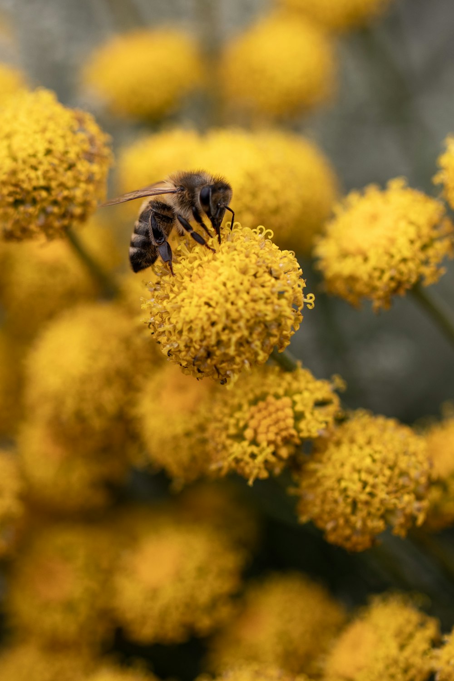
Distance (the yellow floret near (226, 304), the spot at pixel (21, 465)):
6.3 centimeters
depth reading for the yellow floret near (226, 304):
12.0 centimeters
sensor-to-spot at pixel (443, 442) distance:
14.5 centimeters
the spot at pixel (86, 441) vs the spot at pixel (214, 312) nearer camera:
the spot at pixel (214, 312)
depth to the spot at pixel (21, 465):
17.1 centimeters
